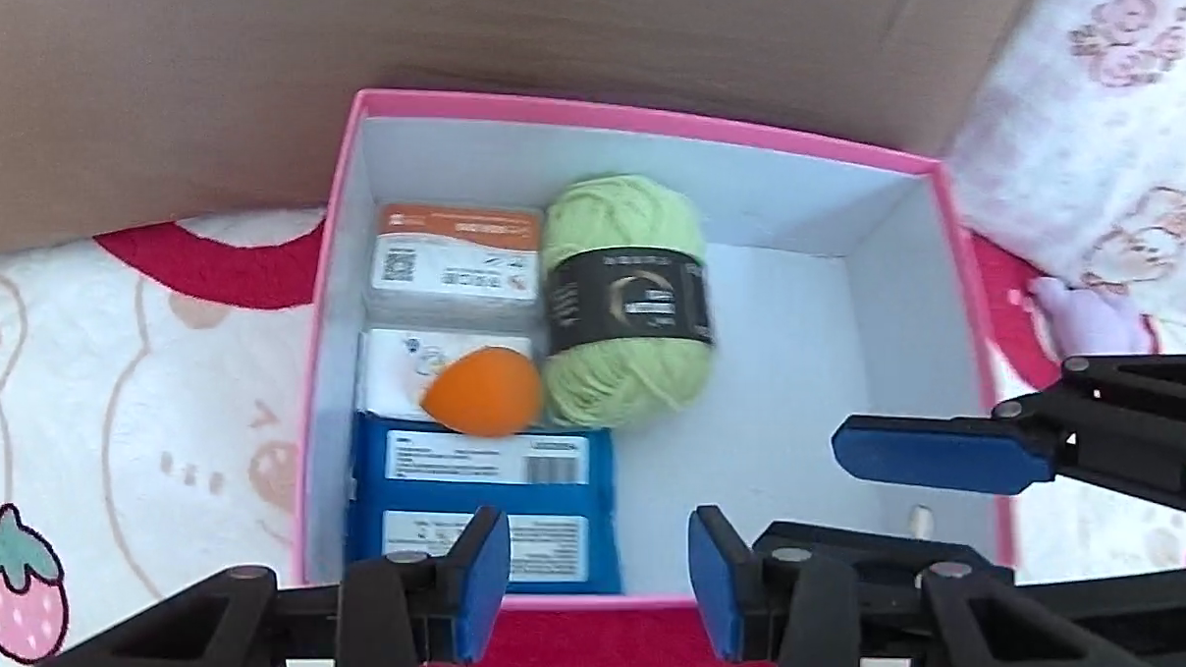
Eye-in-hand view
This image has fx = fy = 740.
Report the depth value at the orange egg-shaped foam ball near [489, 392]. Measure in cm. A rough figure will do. 31 cm
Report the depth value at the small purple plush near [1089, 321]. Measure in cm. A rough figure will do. 43 cm
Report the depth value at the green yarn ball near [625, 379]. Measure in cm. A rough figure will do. 32 cm
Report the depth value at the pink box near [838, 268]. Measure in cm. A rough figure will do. 43 cm
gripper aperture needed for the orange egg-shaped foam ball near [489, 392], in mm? 52 mm
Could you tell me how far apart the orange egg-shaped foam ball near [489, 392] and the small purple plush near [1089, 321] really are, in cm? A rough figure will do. 42 cm
